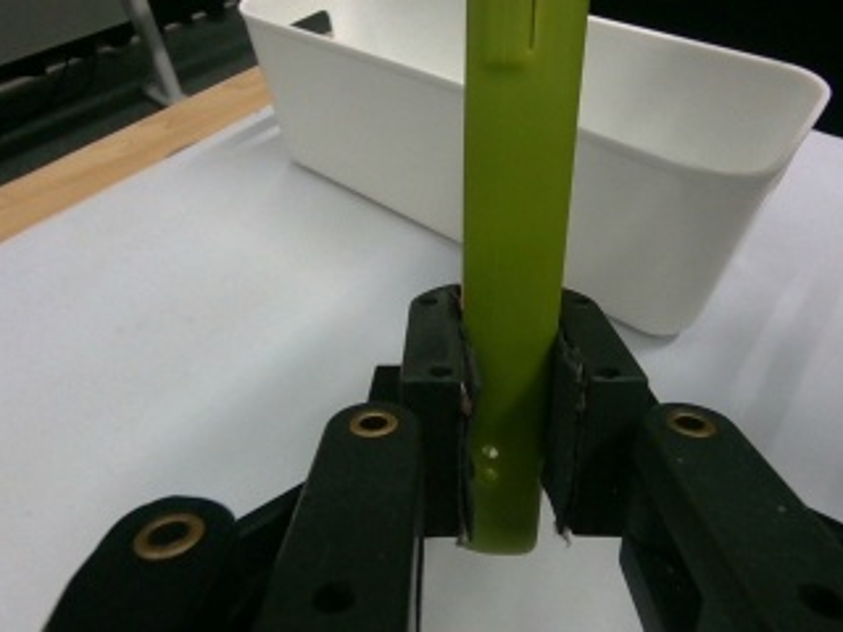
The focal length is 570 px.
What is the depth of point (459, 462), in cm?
8.0
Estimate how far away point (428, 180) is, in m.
0.287
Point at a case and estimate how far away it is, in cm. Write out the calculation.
Pixel: (520, 248)
Edge pixels: (465, 273), (562, 277)
Apparent size = sqrt((562 - 465)^2 + (277 - 273)^2) = 97 px
Real size: about 1.5 cm
Depth = focal length * real size / apparent size = 570 * 1.5 / 97 = 8.8 cm
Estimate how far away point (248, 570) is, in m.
0.061
